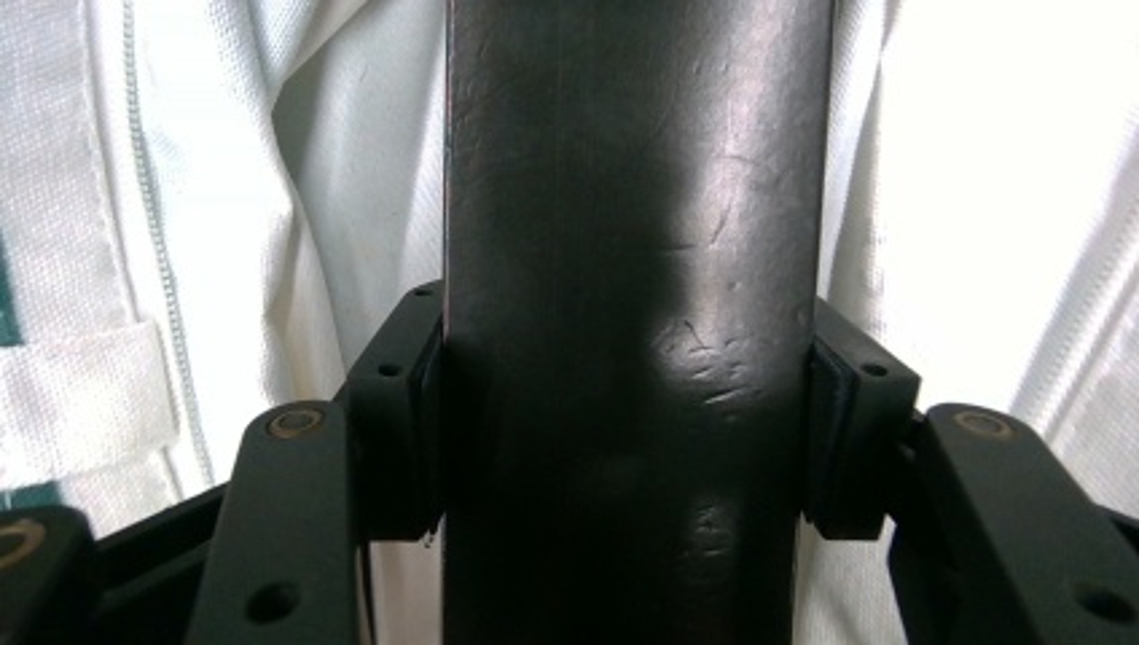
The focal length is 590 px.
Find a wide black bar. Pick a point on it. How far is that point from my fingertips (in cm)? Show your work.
Where the fingertips would meet: at (595, 297), depth: about 10.8 cm
Wide black bar: at (638, 114), depth: about 7.5 cm
Forward = object depth - fingertip depth = 7.5 - 10.8 = -3.3 cm
Right of the fingertips: about 0.4 cm
Down from the fingertips: about -2.2 cm
Straight-line distance = sqrt(forward^2 + right^2 + down^2) = sqrt((-3.3)^2 + 0.4^2 + (-2.2)^2) = 4.0 cm
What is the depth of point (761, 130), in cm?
7.5
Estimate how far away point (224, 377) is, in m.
0.12
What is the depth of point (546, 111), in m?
0.07
